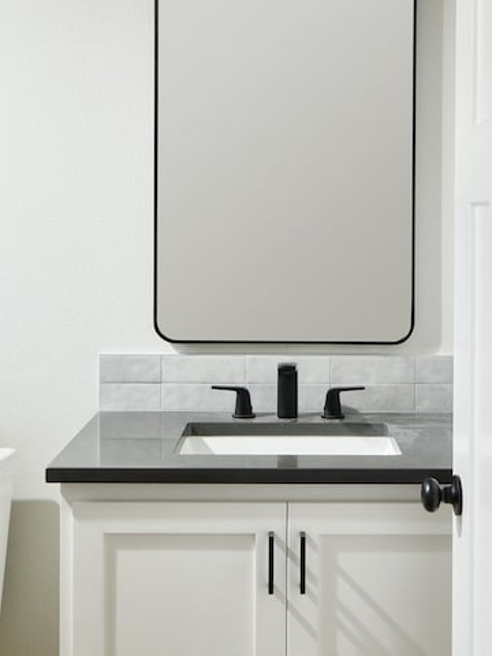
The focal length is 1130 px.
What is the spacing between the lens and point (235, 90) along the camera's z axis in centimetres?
264

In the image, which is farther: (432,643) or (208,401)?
(208,401)

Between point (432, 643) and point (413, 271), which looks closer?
point (432, 643)

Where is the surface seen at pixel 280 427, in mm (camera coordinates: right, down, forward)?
(77, 220, 2506)

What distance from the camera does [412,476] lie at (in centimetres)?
197

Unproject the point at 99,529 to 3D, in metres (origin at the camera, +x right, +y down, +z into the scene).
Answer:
(-0.26, 0.36, 2.01)

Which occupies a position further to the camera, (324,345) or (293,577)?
(324,345)

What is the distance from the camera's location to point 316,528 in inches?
79.2

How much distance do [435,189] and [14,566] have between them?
4.40 feet

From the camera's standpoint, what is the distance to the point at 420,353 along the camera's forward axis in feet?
8.79

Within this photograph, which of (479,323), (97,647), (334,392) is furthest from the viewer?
(334,392)

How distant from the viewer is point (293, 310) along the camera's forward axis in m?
2.66

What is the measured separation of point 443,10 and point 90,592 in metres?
1.55

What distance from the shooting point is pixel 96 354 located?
2.69m

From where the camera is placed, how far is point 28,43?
2.68 metres

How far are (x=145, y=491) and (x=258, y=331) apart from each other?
0.74 m

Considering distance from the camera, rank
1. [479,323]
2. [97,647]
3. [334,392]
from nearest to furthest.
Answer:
[479,323]
[97,647]
[334,392]

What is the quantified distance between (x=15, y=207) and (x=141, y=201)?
291 mm

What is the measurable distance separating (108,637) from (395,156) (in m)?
1.28

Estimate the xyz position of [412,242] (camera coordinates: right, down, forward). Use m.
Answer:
(0.39, -0.20, 2.65)

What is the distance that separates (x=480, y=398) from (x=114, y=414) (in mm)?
1277

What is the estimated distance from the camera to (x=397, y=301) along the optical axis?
2657 millimetres

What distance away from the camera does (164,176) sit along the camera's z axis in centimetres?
265
